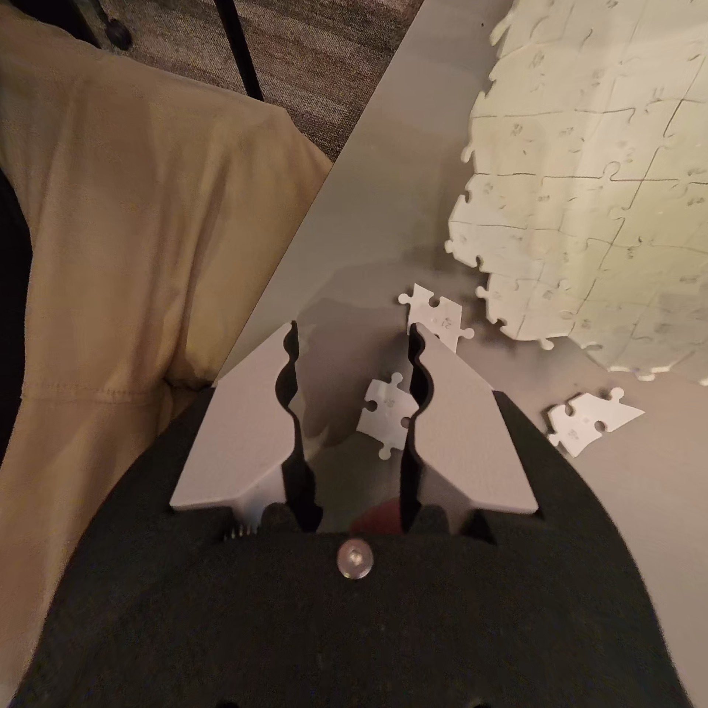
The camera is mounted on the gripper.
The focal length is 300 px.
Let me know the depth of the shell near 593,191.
It's about 0.135 m away.
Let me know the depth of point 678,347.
It's about 0.111 m away.
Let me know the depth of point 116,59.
It's about 0.183 m away.
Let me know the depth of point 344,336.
It's about 0.157 m away.
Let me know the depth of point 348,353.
It's about 0.155 m away.
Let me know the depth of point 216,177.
It's about 0.177 m away.
